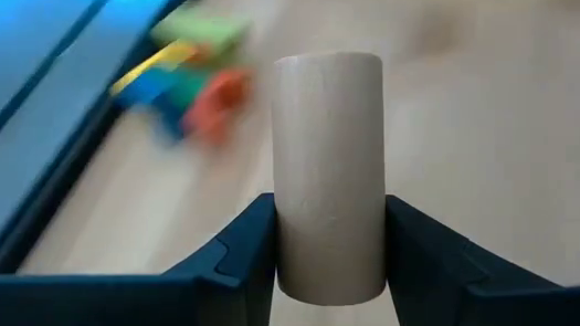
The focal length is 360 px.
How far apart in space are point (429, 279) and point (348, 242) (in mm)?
20

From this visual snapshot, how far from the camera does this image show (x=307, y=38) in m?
0.366

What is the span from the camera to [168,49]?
34.0cm

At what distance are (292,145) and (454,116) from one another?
0.263 m

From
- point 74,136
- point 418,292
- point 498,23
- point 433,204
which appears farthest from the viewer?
point 498,23

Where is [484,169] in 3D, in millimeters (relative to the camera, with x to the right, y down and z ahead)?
(152, 5, 281)

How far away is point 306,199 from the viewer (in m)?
0.086

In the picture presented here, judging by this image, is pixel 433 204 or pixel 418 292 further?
pixel 433 204

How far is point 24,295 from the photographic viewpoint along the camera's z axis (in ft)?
0.116

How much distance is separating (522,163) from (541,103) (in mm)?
66

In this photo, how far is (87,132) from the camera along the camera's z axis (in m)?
0.313

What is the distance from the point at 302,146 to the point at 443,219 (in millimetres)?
218

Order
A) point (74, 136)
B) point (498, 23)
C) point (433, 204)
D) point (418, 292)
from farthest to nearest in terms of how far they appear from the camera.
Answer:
1. point (498, 23)
2. point (74, 136)
3. point (433, 204)
4. point (418, 292)

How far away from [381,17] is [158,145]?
0.260 metres

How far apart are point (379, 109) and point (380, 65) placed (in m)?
0.012

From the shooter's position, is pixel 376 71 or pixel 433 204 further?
pixel 433 204

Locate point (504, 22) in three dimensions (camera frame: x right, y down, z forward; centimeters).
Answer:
(21.3, -14.0, 35.2)

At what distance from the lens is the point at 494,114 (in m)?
0.304

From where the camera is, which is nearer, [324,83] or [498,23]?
[324,83]

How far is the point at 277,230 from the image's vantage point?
93 mm

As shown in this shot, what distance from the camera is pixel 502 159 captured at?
11.17 inches

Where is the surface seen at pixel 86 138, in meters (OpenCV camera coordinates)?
(-0.180, -0.022, 0.312)

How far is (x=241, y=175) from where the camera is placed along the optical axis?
29.8 cm
